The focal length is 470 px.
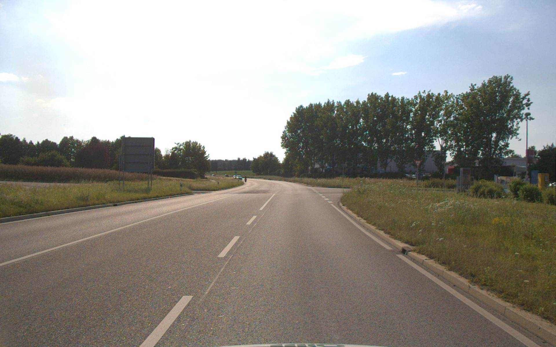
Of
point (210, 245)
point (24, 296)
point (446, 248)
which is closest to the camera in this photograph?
point (24, 296)

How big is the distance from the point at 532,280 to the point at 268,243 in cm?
600

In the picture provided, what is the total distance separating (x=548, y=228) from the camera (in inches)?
356

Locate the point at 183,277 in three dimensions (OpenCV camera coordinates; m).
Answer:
(-1.49, 1.52, 7.01)

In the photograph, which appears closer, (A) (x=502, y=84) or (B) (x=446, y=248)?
(B) (x=446, y=248)

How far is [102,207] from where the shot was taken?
21.2 m

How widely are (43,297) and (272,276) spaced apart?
312cm

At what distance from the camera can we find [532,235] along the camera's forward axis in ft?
31.4

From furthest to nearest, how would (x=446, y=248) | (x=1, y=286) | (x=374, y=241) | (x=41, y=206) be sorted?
(x=41, y=206) → (x=374, y=241) → (x=446, y=248) → (x=1, y=286)

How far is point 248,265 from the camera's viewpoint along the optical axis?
8052 millimetres

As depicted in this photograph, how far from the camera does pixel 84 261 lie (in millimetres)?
8212

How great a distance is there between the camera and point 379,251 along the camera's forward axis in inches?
383

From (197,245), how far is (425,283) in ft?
16.8

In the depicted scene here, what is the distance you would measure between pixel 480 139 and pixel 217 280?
80968 millimetres

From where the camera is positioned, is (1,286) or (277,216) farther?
(277,216)

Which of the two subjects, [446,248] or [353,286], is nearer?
[353,286]

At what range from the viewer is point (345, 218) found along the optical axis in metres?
17.2

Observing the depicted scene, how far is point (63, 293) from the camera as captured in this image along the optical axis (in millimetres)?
6018

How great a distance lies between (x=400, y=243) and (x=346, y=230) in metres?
3.36

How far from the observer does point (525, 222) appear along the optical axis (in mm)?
10204

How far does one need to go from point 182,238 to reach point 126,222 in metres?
4.49

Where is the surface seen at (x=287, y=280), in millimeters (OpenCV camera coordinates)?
(71, 1544, 6870)

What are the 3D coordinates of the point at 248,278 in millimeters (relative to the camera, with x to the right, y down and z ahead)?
(-503, 1539, 6993)
